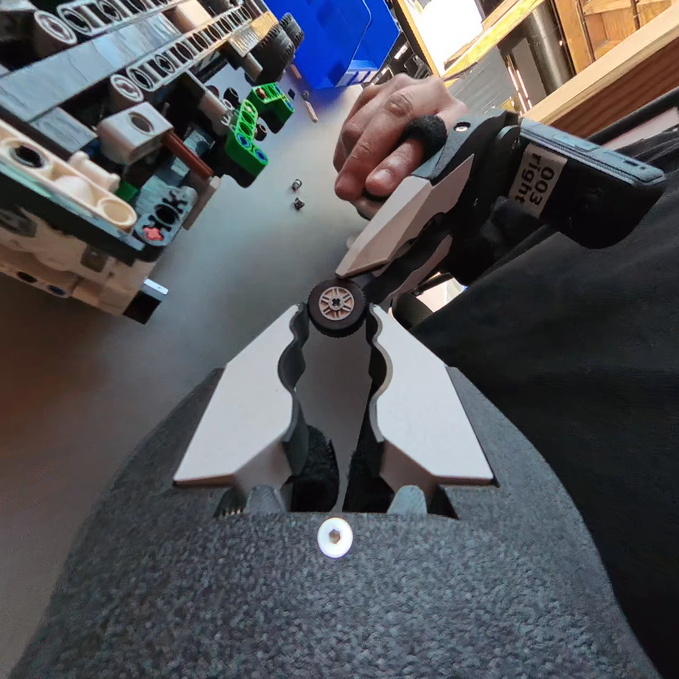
For the blue bin at (338, 40) and the small black wheel at (336, 306), whose distance to the camera is larger?
Answer:
The farther one is the blue bin.
Distance of the grey table at (238, 257) from the lens (m)?
Answer:
It's about 0.203 meters away.
What distance separates point (572, 549) from the camera (m)?
Answer:
I'd say 0.052 meters.
Let me know whether point (588, 50) is farther from the camera than 2.2 meters. Reply YES or NO.
Answer:
YES
How far is the blue bin at (338, 40) from the small black wheel at (336, 306) (m)?
Answer:
Somewhere around 0.406 meters.
Estimate the distance from the camera to point (237, 214). (in m)
Answer:
About 0.215 meters from the camera.
Measure point (587, 405) to point (56, 469), straight line. (in m)
Answer:
Roughly 0.308 meters.
Need depth of point (343, 464) from the camera. (in m)
Answer:
Somewhere near 0.211 meters.
